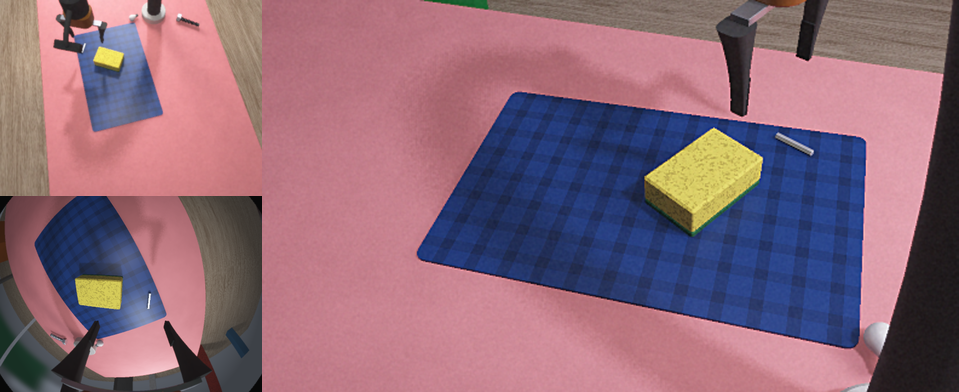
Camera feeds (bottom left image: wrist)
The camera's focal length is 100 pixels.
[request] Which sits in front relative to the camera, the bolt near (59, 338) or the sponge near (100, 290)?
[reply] sponge
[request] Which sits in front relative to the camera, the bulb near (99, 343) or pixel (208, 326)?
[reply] bulb near (99, 343)
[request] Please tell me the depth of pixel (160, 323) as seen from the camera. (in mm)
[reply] 242
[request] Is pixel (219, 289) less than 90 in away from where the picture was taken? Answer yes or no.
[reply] Yes.
